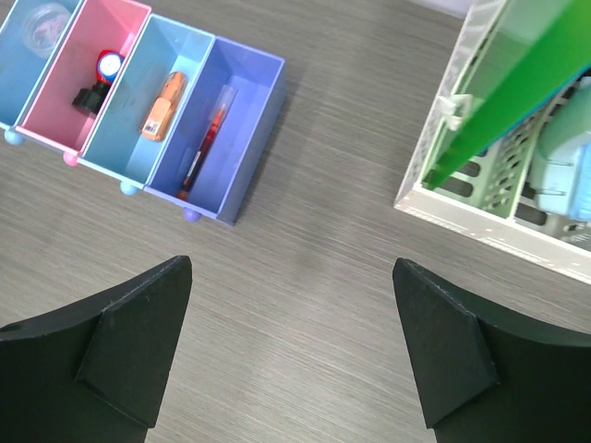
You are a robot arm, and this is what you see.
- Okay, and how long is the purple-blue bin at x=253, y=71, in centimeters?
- Around 17.8 centimeters
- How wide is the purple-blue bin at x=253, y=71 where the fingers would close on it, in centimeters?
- Around 8.8 centimeters
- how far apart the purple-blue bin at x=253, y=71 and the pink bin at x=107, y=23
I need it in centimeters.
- Around 17.6 centimeters
